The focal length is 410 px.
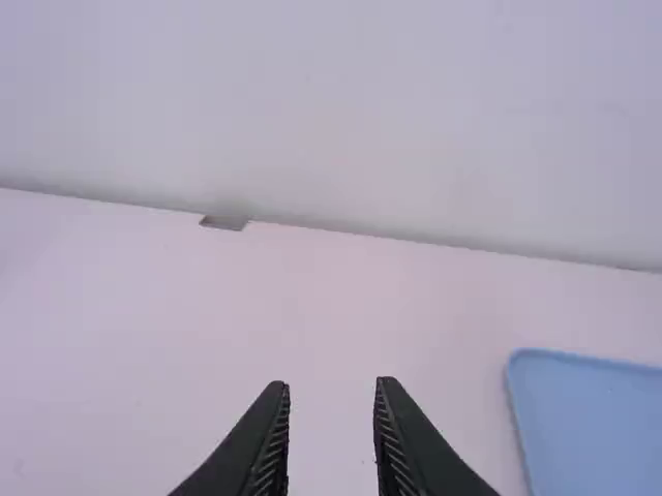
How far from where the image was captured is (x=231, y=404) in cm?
35.4

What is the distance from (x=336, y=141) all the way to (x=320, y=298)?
210 millimetres

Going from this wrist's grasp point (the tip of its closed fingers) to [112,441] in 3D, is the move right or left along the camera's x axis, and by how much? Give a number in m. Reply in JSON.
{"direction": "left", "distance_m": 0.177}

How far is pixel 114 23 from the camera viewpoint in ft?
1.631

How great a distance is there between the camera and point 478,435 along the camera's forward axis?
1.127 ft

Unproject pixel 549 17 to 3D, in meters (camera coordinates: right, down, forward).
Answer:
(0.225, -0.244, 0.415)

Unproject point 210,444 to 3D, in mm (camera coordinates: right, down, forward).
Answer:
(-98, 155, 324)

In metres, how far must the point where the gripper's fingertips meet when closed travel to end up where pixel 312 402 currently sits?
0.284

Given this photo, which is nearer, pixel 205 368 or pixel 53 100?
pixel 205 368

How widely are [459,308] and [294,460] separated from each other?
254 millimetres

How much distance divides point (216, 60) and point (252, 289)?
28.9 cm

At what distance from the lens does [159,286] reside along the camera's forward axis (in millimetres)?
471

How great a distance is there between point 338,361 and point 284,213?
0.281m

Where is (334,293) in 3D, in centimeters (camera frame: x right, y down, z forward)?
(0.3, 4.8, 47.8)

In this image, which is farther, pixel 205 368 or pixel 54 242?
pixel 54 242

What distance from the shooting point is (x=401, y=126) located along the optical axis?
509 mm

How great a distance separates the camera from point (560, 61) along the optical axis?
43.8 cm

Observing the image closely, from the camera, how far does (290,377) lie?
1.248ft

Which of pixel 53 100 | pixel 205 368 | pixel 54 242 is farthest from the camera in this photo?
pixel 53 100

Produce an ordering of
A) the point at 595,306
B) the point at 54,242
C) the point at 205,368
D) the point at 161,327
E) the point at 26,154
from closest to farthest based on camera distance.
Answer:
the point at 205,368
the point at 161,327
the point at 595,306
the point at 54,242
the point at 26,154

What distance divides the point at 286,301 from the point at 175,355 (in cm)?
13.0

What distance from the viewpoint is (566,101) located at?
1.507ft

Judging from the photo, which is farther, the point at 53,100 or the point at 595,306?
the point at 53,100

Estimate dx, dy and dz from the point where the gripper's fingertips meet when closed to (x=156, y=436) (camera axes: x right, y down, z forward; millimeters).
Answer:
(-143, 115, 232)

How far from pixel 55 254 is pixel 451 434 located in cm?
50.5

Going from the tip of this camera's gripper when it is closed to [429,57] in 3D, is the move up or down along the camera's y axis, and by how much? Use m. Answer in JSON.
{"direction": "up", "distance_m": 0.257}

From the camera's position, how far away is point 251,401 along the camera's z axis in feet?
1.174
